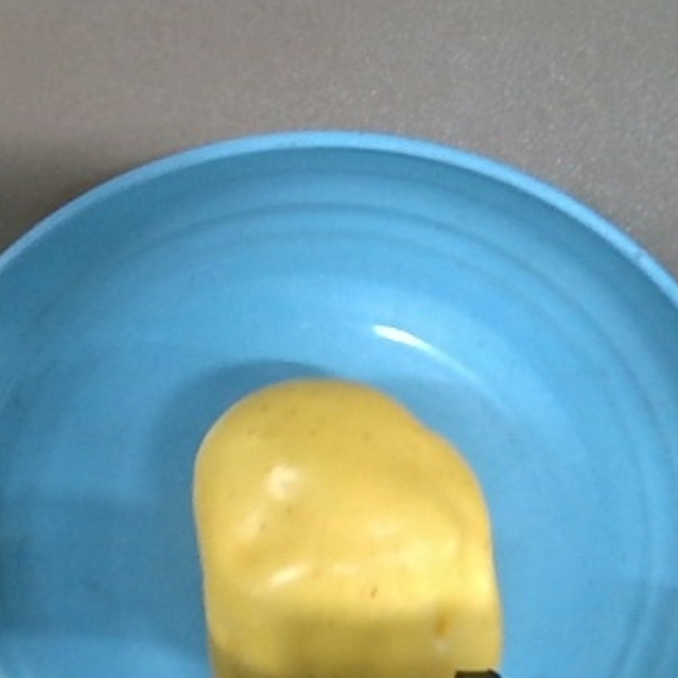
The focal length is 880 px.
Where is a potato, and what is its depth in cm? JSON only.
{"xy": [346, 590], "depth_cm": 15.7}
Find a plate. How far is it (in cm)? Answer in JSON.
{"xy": [50, 401], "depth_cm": 19.6}
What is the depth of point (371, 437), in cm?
16.6
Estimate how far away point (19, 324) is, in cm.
18.4
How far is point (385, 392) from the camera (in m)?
0.193
